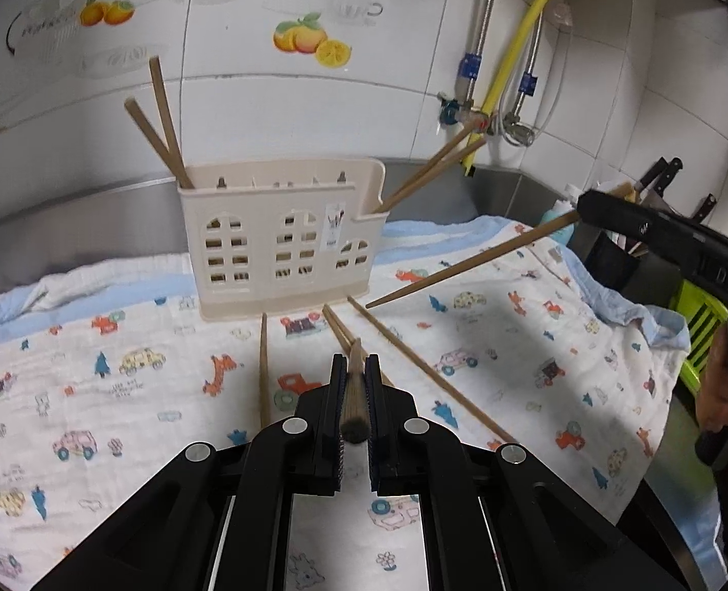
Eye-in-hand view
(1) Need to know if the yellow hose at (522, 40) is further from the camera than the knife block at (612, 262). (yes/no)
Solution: No
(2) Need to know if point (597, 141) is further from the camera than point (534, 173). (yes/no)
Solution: No
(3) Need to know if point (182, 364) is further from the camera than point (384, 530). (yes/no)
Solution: Yes
